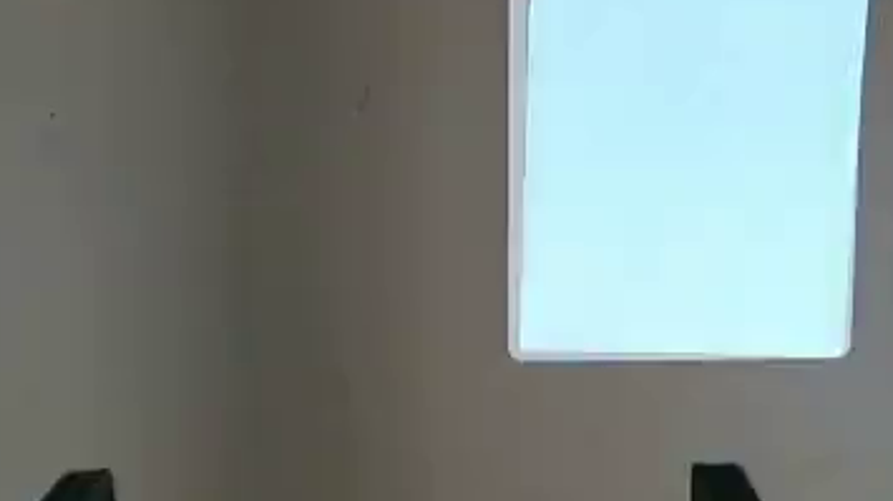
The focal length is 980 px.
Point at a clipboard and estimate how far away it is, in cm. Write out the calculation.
Pixel: (690, 1)
Edges: (509, 109), (859, 109)
Apparent span = 859 - 509 = 350 px
Real span ≈ 22.0 cm
Distance = focal length × real span / apparent span = 980 × 22.0 / 350 = 61.6 cm
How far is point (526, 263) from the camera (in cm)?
61.8
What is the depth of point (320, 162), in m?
0.611
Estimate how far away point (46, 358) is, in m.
0.618
